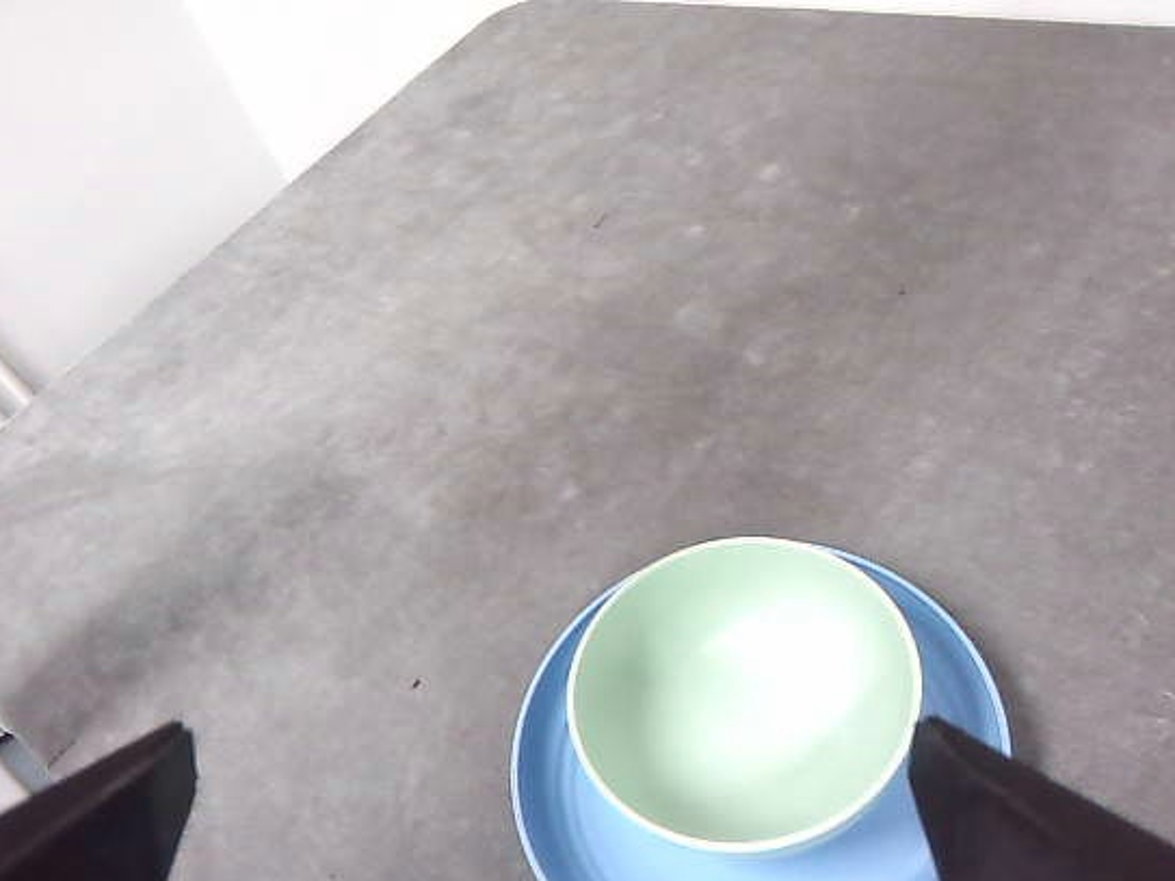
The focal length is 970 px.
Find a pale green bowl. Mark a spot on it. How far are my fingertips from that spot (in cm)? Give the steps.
Where the fingertips would meet: pixel (559, 750), depth ≈ 12.3 cm
Pale green bowl: pixel (743, 682), depth ≈ 43.3 cm
Ahead = object depth - fingertip depth = 43.3 - 12.3 = 31.0 cm
Right of the fingertips ≈ 8.4 cm
Down from the fingertips ≈ 4.4 cm
Total distance = sqrt(ahead^2 + right^2 + down^2) = sqrt(31.0^2 + 8.4^2 + 4.4^2) = 32.4 cm
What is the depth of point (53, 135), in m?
1.27
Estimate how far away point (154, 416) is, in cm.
71.1
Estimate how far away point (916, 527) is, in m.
0.46
